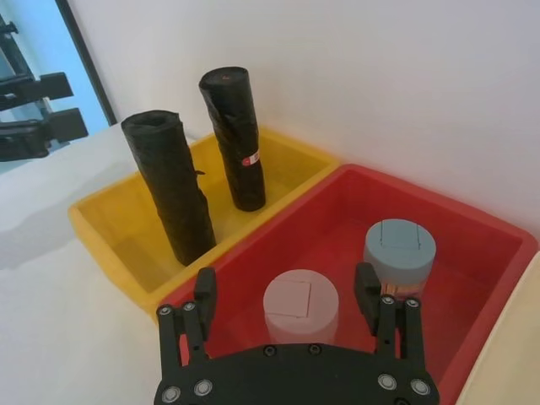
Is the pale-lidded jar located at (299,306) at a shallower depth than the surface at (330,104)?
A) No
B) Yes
B) Yes
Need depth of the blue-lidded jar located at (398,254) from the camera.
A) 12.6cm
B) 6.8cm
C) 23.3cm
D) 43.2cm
C) 23.3cm
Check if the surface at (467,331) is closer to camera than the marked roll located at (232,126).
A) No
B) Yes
B) Yes
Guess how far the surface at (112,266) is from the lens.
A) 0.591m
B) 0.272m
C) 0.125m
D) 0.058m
B) 0.272m
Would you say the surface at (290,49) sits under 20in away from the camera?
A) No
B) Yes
B) Yes
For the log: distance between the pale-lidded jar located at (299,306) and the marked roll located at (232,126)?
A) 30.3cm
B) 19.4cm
B) 19.4cm
